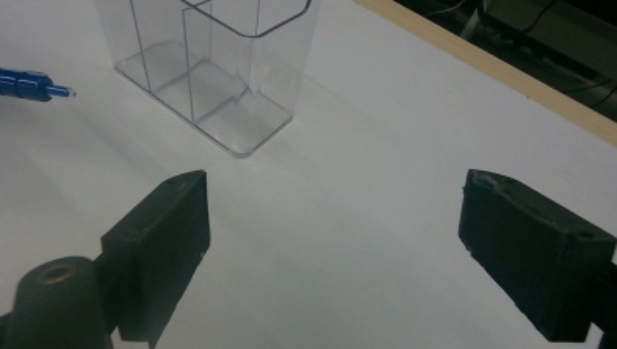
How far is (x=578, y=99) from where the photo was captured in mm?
1458

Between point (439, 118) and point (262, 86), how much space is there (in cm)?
16.6

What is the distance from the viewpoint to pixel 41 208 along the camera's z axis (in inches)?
6.77

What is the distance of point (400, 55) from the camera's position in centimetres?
32.8

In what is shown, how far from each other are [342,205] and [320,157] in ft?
0.128

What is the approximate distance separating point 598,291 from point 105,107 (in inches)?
9.96

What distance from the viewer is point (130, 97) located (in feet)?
0.753

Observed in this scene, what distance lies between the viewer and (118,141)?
0.206 metres

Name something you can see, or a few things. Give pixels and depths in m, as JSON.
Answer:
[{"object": "organizer", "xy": [207, 68], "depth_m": 0.176}]

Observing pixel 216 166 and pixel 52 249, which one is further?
pixel 216 166

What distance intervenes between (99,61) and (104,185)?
114 mm

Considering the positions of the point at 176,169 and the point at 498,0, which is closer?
the point at 176,169

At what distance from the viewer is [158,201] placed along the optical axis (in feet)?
0.250

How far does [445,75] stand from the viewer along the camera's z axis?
0.322 m

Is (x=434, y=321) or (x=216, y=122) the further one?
(x=216, y=122)

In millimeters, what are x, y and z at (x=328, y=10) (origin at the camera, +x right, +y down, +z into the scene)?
(21, -174, 356)

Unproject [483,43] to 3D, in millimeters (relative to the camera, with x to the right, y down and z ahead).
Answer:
(806, -608, 1563)

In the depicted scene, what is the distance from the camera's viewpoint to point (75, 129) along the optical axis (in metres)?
0.206
